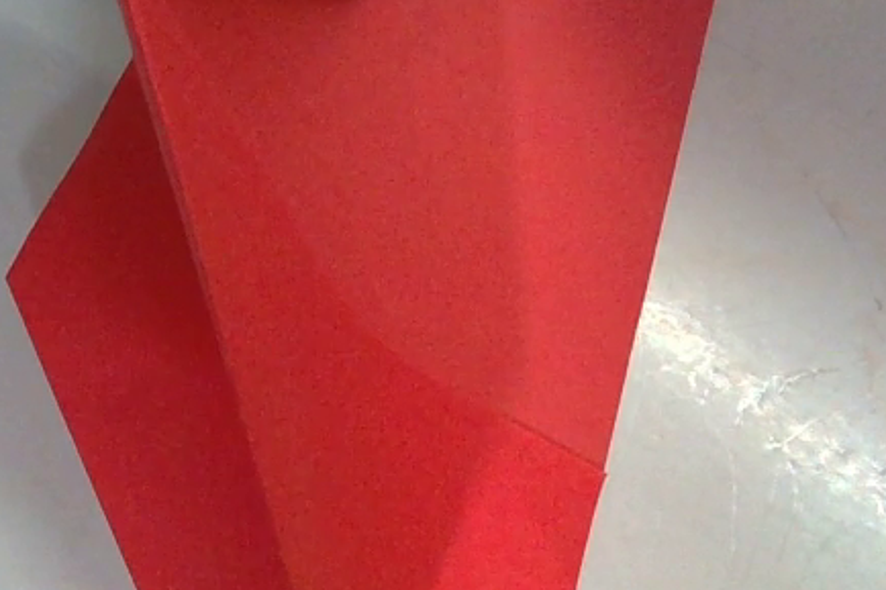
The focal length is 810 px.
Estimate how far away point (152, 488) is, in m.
0.118
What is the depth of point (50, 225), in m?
0.135
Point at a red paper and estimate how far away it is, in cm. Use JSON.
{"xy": [419, 160], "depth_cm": 13.2}
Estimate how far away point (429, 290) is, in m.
0.125
